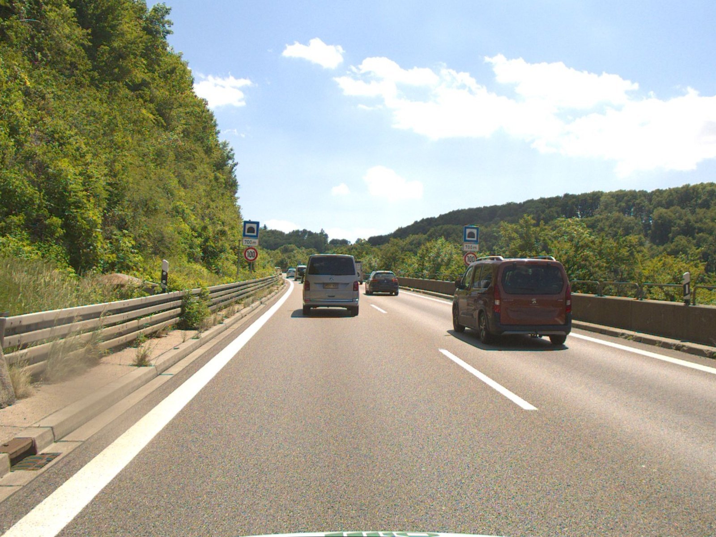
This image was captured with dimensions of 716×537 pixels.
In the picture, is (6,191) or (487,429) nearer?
(487,429)

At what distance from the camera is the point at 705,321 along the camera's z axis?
1489 centimetres

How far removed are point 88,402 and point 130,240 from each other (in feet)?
48.1

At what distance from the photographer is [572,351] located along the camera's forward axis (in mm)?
13959

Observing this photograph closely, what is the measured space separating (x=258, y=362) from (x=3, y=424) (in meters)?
5.53

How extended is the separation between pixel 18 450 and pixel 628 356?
11.0 metres

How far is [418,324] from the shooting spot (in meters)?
20.4

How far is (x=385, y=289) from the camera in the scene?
43.3m

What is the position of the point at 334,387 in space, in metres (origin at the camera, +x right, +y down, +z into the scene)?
(-0.30, 1.47, 9.36)

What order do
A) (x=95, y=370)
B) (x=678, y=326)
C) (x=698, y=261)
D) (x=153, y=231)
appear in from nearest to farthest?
(x=95, y=370) < (x=678, y=326) < (x=153, y=231) < (x=698, y=261)

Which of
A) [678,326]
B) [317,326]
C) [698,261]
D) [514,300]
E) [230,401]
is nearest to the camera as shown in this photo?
[230,401]

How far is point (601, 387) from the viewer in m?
9.78

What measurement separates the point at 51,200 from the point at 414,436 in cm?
1328

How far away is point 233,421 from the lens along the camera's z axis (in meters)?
7.11

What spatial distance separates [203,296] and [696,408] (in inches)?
504

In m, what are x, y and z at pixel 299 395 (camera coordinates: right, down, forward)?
(-0.71, 1.45, 8.68)

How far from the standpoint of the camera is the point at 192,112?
5463cm

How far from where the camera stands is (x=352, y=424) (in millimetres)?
7108

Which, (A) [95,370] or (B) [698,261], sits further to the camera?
(B) [698,261]

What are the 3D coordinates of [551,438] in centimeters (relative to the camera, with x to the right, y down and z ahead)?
(175, 146, 657)

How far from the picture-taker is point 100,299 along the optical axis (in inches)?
454

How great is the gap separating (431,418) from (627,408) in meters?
2.40

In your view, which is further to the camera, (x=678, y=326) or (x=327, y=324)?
(x=327, y=324)
